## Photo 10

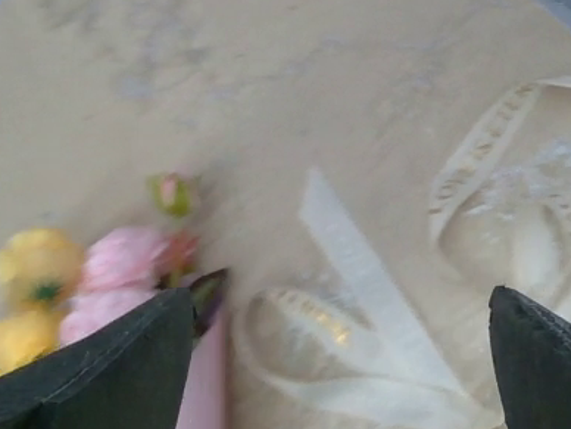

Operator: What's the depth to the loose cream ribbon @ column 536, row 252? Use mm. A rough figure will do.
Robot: about 353 mm
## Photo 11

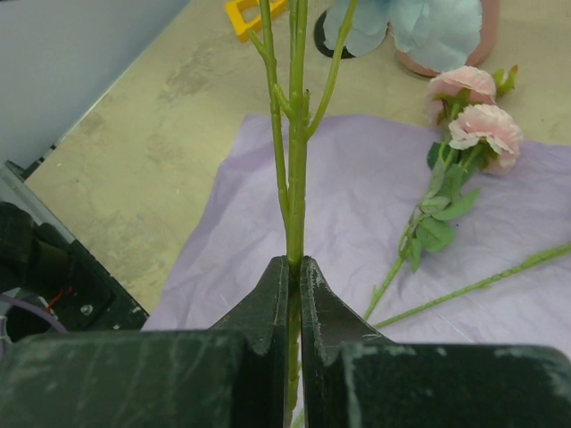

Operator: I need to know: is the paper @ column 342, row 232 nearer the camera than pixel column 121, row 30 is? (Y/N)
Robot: Y
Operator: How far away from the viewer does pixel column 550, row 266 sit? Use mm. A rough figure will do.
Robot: about 357 mm
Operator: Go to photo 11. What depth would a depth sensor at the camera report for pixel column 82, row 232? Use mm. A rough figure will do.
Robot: about 578 mm
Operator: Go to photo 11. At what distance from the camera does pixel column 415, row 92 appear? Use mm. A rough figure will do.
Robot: about 493 mm
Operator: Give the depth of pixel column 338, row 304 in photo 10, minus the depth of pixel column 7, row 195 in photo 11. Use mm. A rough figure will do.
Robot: -278 mm
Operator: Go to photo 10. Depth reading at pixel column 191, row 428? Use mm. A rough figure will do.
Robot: about 336 mm
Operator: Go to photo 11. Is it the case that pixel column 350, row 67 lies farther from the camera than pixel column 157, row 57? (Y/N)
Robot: N
